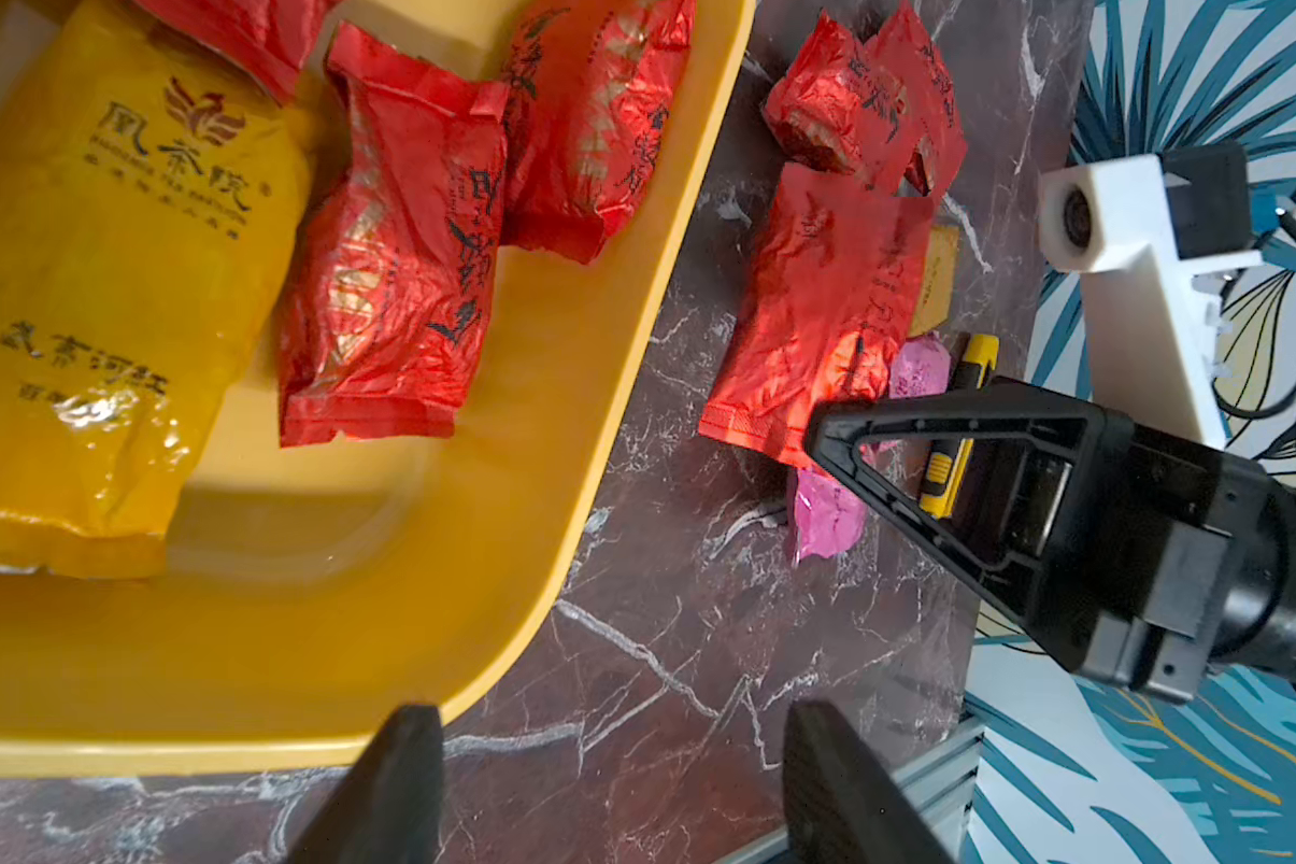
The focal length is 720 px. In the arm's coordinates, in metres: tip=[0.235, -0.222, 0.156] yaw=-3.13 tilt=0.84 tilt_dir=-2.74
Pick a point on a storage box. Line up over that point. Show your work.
Storage box: at (142, 689)
Going straight down, the gripper lands at: (231, 461)
Error right in the picture ≈ -0.034 m
Error up in the picture ≈ -0.022 m
Picture right, in the arm's axes = (cos(yaw), sin(yaw)) = (cos(-3.13), sin(-3.13)) = (-1.000, -0.012)
Picture up, in the arm's axes = (-sin(yaw), cos(yaw)) = (0.012, -1.000)
Move = error right * picture right + error up * picture up = -0.034 * (-1.000, -0.012) + (-0.022) * (0.012, -1.000) = (0.034, 0.022) m
Goal = tip + move = (0.235, -0.222) + (0.034, 0.022) = (0.269, -0.200) m
Distance to move = sqrt(0.034^2 + 0.022^2) = 0.040 m
Lined up before moving (within 0.02 m)? 0.040 >= 0.02, so no
